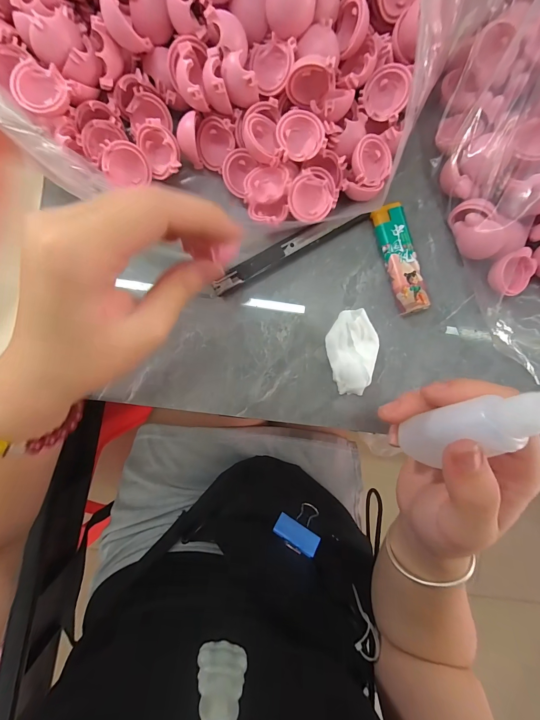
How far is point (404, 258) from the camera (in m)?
0.21
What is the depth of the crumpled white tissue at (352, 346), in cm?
22.2
